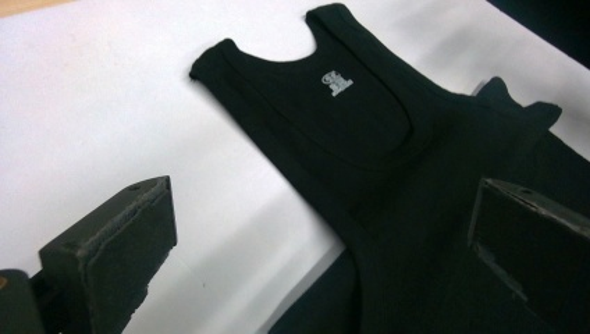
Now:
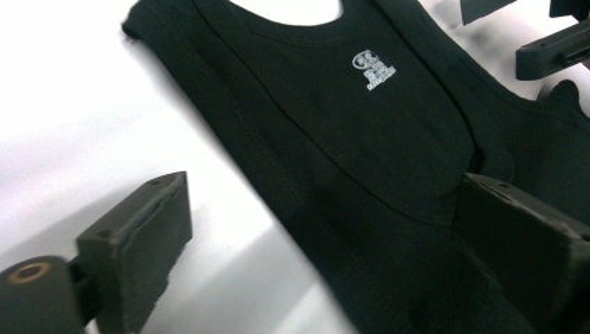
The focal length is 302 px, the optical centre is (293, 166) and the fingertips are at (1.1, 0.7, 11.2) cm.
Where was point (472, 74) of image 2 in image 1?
[412, 79]
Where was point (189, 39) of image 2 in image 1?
[223, 77]
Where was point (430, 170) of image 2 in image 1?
[374, 141]
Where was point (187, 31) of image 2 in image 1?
[221, 73]
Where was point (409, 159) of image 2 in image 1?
[360, 135]
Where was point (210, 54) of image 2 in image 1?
[235, 84]
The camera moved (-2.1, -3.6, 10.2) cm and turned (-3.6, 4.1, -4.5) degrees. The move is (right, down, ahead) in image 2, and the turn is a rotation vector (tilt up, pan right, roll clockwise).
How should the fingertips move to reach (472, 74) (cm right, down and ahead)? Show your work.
In image 1: (412, 79)
Lens distortion: small
Without the rotation = (412, 79) rotated by (3.6, -4.1, 4.5) degrees = (397, 69)
Shift in x = 397 − 472 = -75 px
Pixels from centre = 397 − 293 = 104 px
Depth = (focal length × move right − pixels from centre × move ahead) / shift = (302 × (-2.1) − 104 × 10.2) / (-75) = (-634.2 − 1060.8) / (-75) = -1695 / (-75) = 22.6 cm
Right of the camera ≈ 13.6 cm
Down from the camera ≈ -6.9 cm
From the fingertips = (right, down, depth) − fingertips = (13.6, -6.9, 22.6) − (1.1, 0.7, 11.2) = (12.5, -7.6, 11.4) cm
Between the fingers? no
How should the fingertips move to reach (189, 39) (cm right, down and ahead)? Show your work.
In image 1: (223, 77)
Lens distortion: small
Without the rotation = (223, 77) rotated by (3.6, -4.1, 4.5) degrees = (206, 48)
Shift in x = 206 − 189 = 17 px
Pixels from centre = 206 − 293 = -87 px
Depth = (focal length × move right − pixels from centre × move ahead) / shift = (302 × (-2.1) − (-87) × 10.2) / 17 = (-634.2 − (-887.4)) / 17 = 253.2 / 17 = 14.9 cm
Right of the camera = (x − centre x) × depth / focal length = (189 − 293) × 14.9 / 302 = -5.1 cm
Down from the camera = (y − centre y) × depth / focal length = (39 − 166) × 14.9 / 302 = -6.3 cm
From the fingertips = (right, down, depth) − fingertips = (-5.1, -6.3, 14.9) − (1.1, 0.7, 11.2) = (-6.2, -7.0, 3.7) cm
Between the fingers? no
